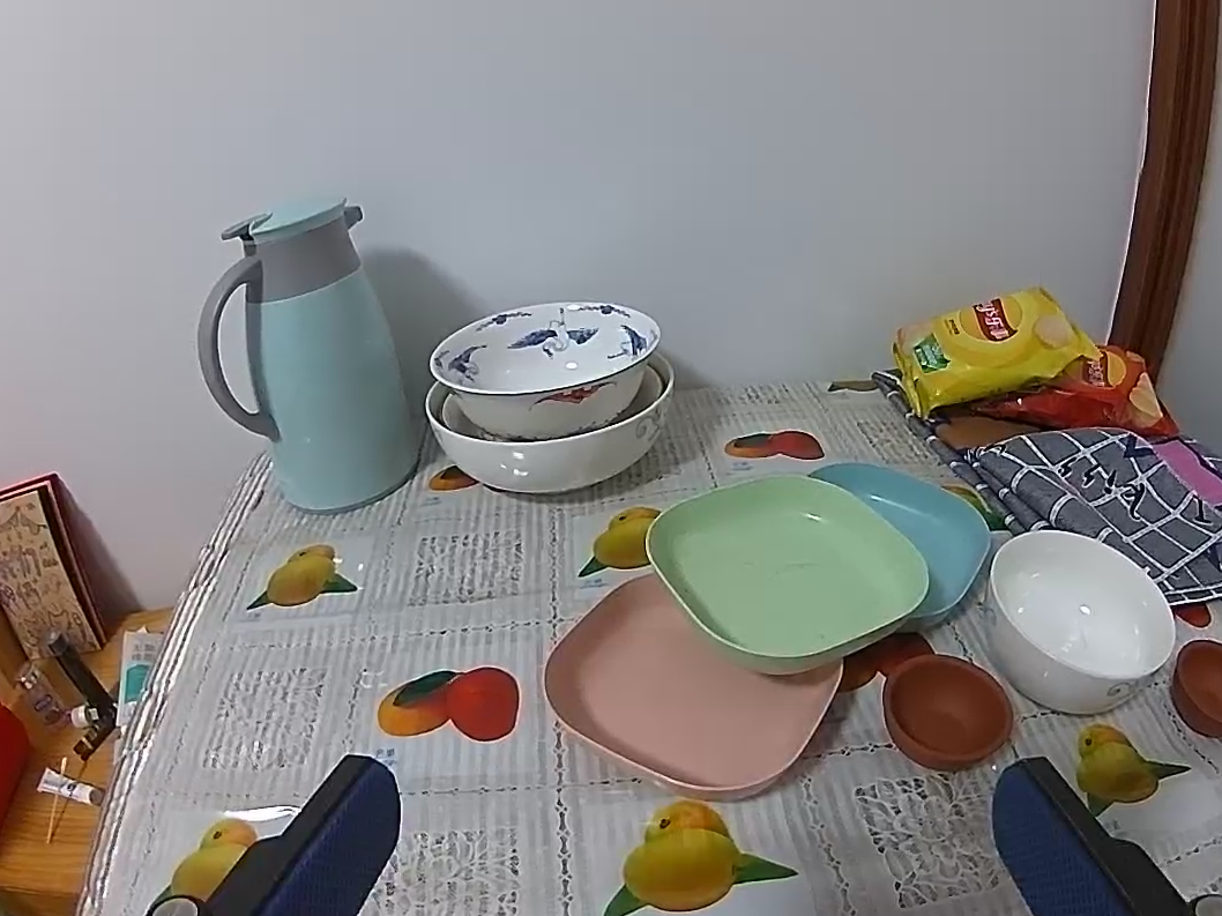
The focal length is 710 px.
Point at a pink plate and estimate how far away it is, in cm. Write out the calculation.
Location: (628, 677)
Endpoints: (564, 635), (801, 748)
Size in the image = √((801 − 564)² + (748 − 635)²) = 263 px
True size ≈ 14.0 cm
Distance = focal length × true size ÷ size in the image = 710 × 14.0 ÷ 263 = 37.8 cm
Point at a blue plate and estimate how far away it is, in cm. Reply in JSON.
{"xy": [949, 531], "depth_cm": 47.7}
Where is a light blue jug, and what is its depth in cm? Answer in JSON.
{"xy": [334, 411], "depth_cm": 47.7}
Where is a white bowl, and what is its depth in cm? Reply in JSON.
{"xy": [1085, 625], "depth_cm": 40.0}
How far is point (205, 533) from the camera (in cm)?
64.8
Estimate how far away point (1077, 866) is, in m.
0.080
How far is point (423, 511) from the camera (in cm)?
52.0
